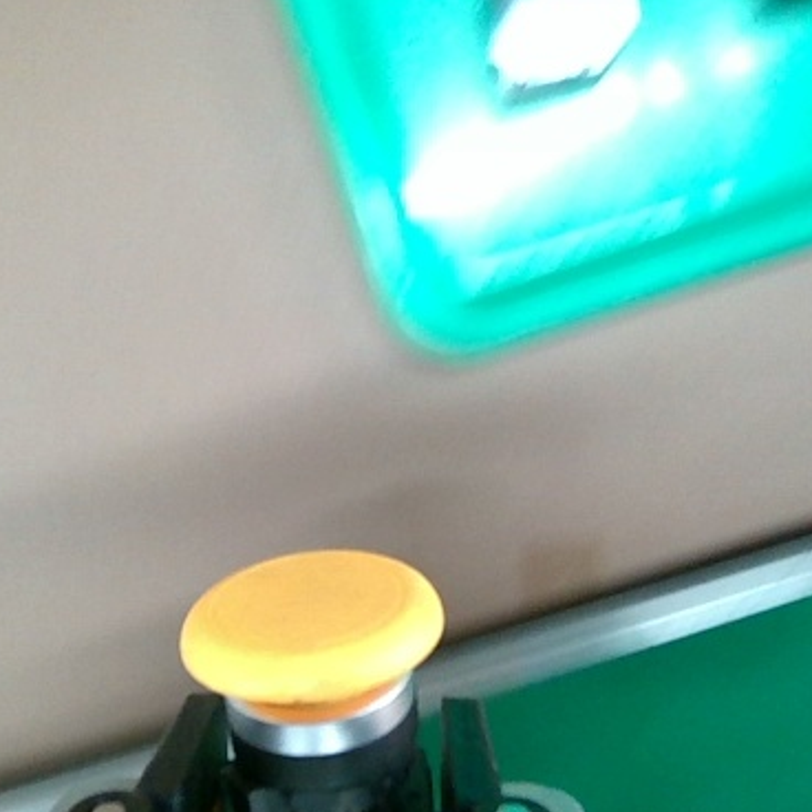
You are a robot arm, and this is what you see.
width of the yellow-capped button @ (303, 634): 0.041 meters
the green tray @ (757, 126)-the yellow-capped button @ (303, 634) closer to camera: the yellow-capped button
